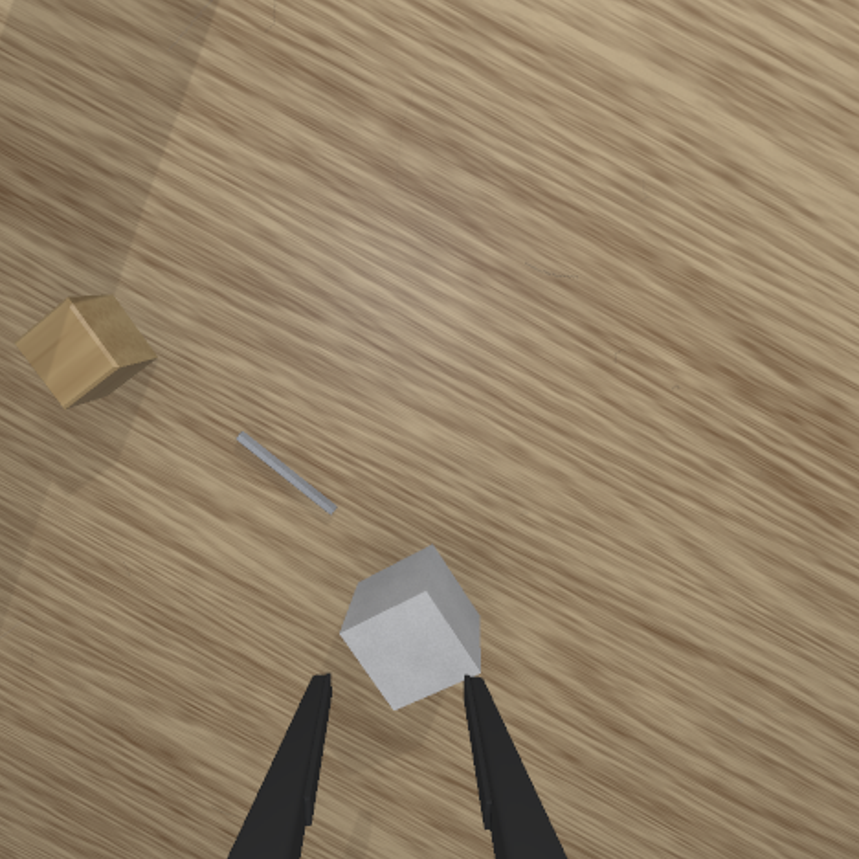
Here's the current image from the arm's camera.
By how much should the gripper move forward to bring its tips level with the cube at pixel (x=413, y=628)? Answer in a sentence.
Answer: The fingertips would draw even with the cube at pixel (x=413, y=628) after a forward move of 3cm.
How far ahead, along the approach direction, is the cube at pixel (x=85, y=349) from the gripper fingers? Answer in a sentence.
Answer: Only counting the approach direction, the cube at pixel (x=85, y=349) is forward of the fingertip plane by 5cm.
How far do the fingertips need to slide left or right to match up with pixel (x=105, y=21)? Answer in a sentence.
Answer: Seen from the wrist camera, pixel (x=105, y=21) is offset from the fingertips by 9cm to the left.
For the TCP to reach the driver bit at pixel (x=287, y=472), what translation is needed in the TCP frame? Answer in a sentence.
Answer: For the tool tip to get to the driver bit at pixel (x=287, y=472), move it 4cm to the left, 4cm up and 6cm forward.
Does the TCP fall short of pixel (x=626, y=825) after 2cm along its heading? Yes or no?
Answer: yes
lateral offset of the cube at pixel (x=85, y=349) from the gripper fingers? Answer in a sentence.
Answer: The left-right offset of the cube at pixel (x=85, y=349) with respect to the end effector is 10cm to the left.
Forward distance along the gripper's pointing direction, fingertips to pixel (x=105, y=21)? Answer in a sentence.
Answer: Along the gripper's pointing direction, pixel (x=105, y=21) lies ahead of the fingertips by 7cm.
On which side, left or right, of the fingers is pixel (x=694, y=731)? Answer in a sentence.
Answer: Pixel (x=694, y=731) lies to the gripper's right.
